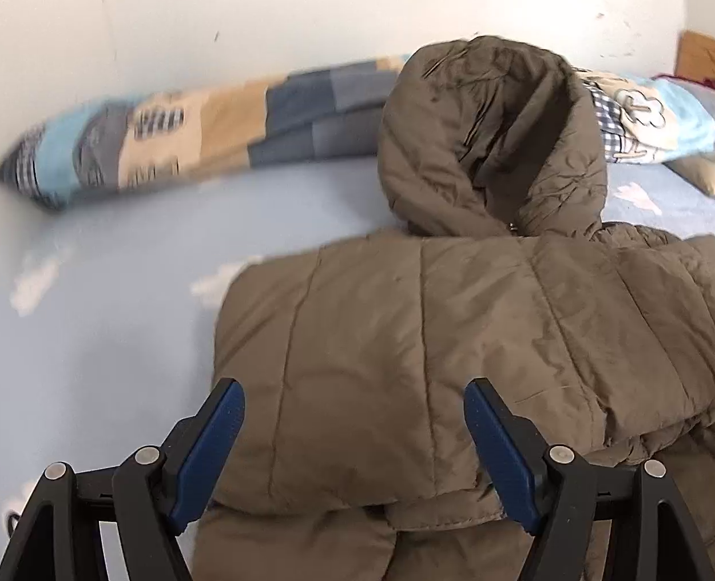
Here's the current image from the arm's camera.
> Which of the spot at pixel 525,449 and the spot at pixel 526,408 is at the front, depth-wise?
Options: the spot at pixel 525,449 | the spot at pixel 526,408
the spot at pixel 525,449
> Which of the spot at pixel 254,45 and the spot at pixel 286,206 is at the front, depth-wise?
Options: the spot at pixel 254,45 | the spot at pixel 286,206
the spot at pixel 286,206
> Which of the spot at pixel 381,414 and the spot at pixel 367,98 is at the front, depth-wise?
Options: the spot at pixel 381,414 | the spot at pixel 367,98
the spot at pixel 381,414
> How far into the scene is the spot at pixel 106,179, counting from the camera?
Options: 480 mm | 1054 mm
480 mm
